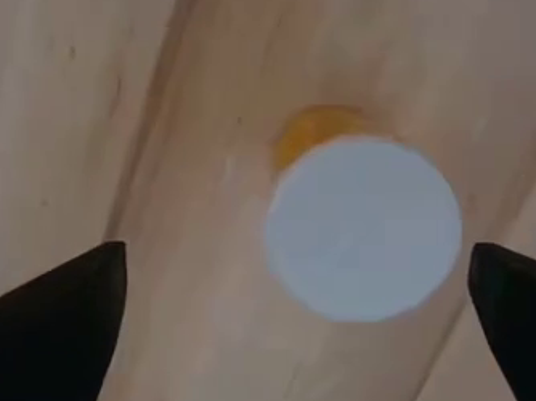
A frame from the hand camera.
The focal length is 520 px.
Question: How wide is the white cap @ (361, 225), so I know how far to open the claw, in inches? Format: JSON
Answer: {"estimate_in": 1.8}

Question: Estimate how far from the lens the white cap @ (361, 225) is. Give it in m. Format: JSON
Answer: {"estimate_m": 0.118}

